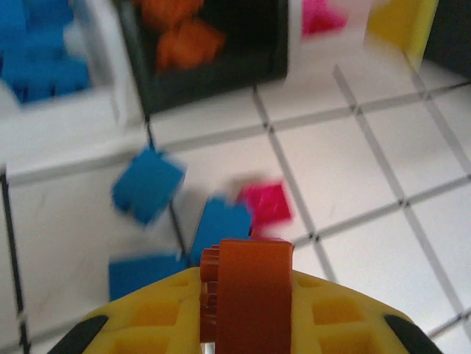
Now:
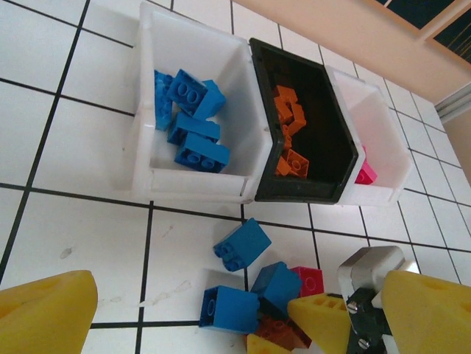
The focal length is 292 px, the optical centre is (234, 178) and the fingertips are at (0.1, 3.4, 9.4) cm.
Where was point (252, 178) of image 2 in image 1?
[120, 85]
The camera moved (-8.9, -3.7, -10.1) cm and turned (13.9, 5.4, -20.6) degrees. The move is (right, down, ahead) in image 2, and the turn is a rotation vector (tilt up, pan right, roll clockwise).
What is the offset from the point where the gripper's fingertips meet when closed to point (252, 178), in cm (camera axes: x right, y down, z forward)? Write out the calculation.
Same point in image 1: (120, 85)
Lens distortion: small
Without the rotation = (120, 85) rotated by (-13.9, -5.4, 20.6) degrees = (123, 118)
Parallax in x = 123 − 252 = -129 px
Pixels from centre = 123 − 234 = -111 px
Depth = (focal length × move right − pixels from centre × move ahead) / parallax = (292 × (-8.9) − (-111) × (-10.1)) / (-129) = (-2598.8 − 1121.1) / (-129) = -3719.9 / (-129) = 28.8 cm
Right of the camera = (x − centre x) × depth / focal length = (252 − 234) × 28.8 / 292 = 1.8 cm
Down from the camera = (y − centre y) × depth / focal length = (178 − 178) × 28.8 / 292 = 0.0 cm
Offset = (right, down, depth) − fingertips = (1.8, 0.0, 28.8) − (0.1, 3.4, 9.4) = (1.7, -3.4, 19.4) cm
Between the fingers? no
